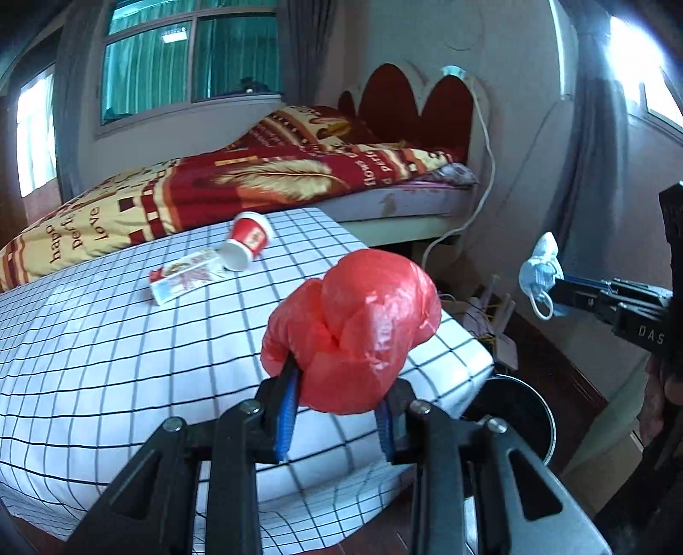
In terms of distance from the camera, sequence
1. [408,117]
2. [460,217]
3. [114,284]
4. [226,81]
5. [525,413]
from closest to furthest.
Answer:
[114,284]
[525,413]
[460,217]
[408,117]
[226,81]

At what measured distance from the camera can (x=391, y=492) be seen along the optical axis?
0.390 m

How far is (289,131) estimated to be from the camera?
50.70 inches

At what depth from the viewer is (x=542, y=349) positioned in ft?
2.444

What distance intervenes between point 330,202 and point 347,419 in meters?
0.605

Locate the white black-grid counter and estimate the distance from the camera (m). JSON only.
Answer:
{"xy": [128, 342], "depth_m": 0.243}

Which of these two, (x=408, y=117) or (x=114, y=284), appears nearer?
(x=114, y=284)

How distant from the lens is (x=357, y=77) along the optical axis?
4.597 ft

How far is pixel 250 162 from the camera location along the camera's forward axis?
69.6 centimetres

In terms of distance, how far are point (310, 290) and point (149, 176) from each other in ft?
3.371

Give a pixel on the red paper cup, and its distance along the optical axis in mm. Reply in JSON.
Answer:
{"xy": [250, 241], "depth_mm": 363}

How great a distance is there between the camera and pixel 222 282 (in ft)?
1.148

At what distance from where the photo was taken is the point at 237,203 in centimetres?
56.3

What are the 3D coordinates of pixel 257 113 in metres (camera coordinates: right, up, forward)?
(-0.588, 1.363, 1.606)

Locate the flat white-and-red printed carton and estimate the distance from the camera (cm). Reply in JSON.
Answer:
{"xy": [186, 278], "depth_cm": 31.5}

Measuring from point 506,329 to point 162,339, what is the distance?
111.9cm

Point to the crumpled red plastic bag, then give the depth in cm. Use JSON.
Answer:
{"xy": [354, 325], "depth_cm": 8.7}

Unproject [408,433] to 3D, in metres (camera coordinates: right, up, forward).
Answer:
(0.023, -0.044, 0.069)

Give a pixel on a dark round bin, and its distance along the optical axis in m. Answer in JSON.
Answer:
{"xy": [519, 410], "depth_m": 0.427}

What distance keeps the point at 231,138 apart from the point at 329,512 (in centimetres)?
215.1

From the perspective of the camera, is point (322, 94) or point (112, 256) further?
point (322, 94)

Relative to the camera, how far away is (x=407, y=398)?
8.2 centimetres
